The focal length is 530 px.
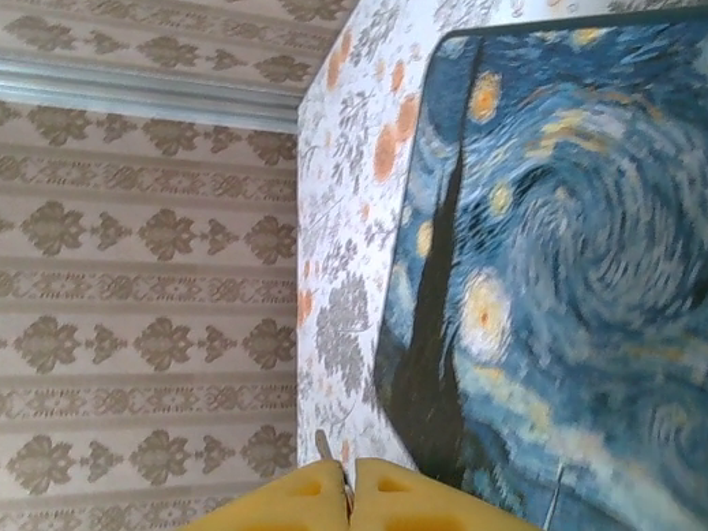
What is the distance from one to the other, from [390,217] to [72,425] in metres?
0.497

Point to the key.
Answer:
(325, 444)

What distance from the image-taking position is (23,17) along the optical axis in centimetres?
55.4

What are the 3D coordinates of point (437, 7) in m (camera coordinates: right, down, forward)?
(0.051, -0.157, 0.329)

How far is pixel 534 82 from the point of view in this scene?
235mm

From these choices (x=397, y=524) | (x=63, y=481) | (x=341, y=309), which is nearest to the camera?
(x=397, y=524)

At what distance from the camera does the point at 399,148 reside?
1.228 feet

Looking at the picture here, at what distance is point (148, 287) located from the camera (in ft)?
2.218

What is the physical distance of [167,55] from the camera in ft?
2.082

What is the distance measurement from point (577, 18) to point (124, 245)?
602 millimetres

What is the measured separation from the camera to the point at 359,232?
17.50 inches

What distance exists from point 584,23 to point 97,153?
62.9 centimetres

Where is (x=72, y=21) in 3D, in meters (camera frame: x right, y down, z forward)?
(-0.300, -0.261, 0.564)

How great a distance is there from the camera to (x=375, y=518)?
0.069 meters

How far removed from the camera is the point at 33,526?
0.600m

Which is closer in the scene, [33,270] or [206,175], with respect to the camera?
[33,270]

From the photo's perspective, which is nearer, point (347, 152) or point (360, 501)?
point (360, 501)
